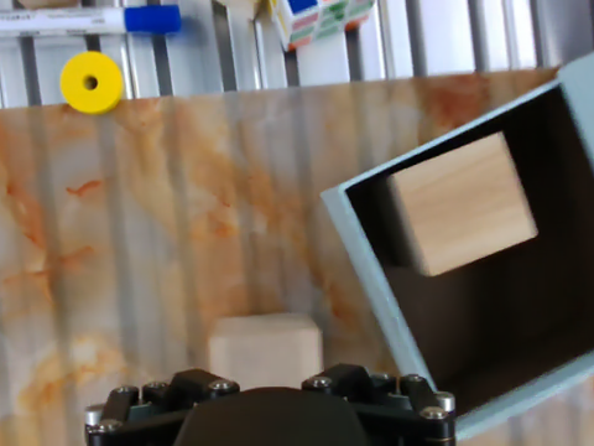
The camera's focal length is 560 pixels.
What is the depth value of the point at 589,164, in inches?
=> The point at 589,164 appears at a camera distance of 11.8in.
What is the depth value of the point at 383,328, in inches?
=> The point at 383,328 appears at a camera distance of 14.0in.
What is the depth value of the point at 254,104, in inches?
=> The point at 254,104 appears at a camera distance of 13.7in.
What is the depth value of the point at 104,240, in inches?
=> The point at 104,240 appears at a camera distance of 13.4in.
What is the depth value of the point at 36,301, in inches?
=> The point at 36,301 appears at a camera distance of 13.3in.
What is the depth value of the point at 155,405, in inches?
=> The point at 155,405 appears at a camera distance of 6.0in.
